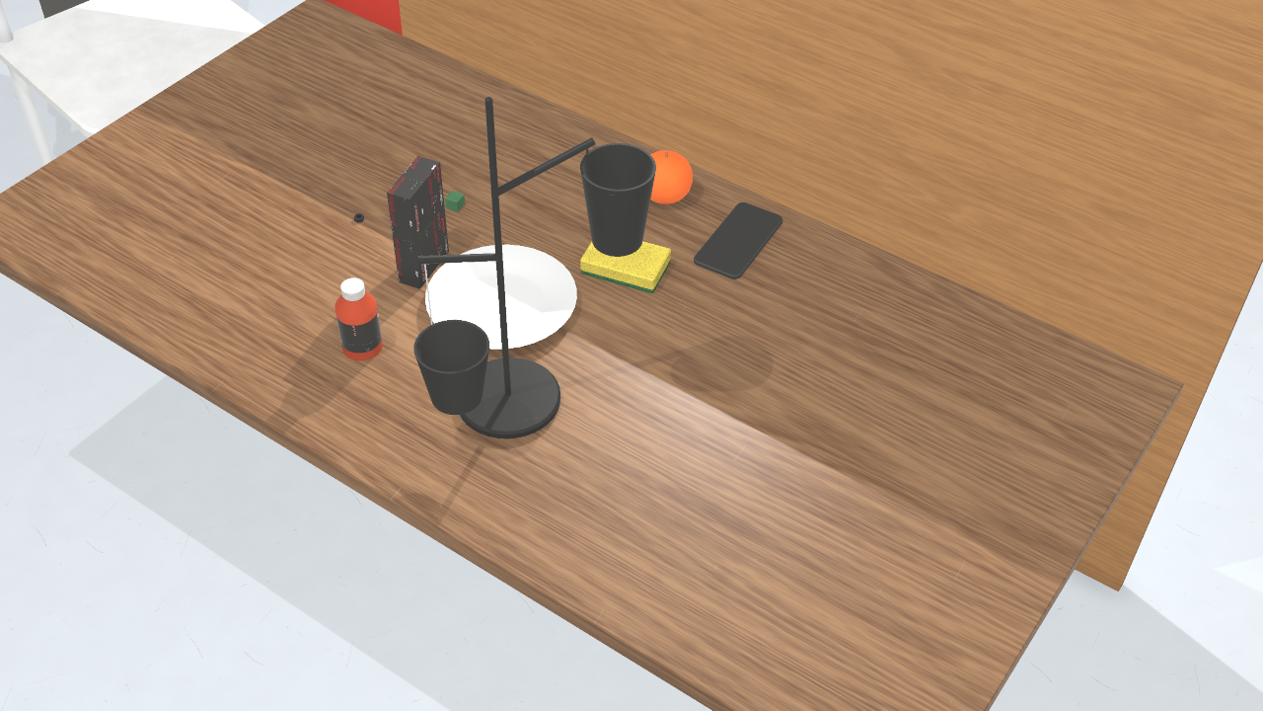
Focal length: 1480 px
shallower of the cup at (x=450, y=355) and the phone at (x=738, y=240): the cup
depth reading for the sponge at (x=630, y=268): 207 cm
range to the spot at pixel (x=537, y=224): 217 cm
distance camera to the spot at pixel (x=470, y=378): 175 cm
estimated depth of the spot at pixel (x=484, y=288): 207 cm
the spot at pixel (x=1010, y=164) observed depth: 220 cm
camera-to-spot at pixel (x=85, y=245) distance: 213 cm
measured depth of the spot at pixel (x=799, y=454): 187 cm
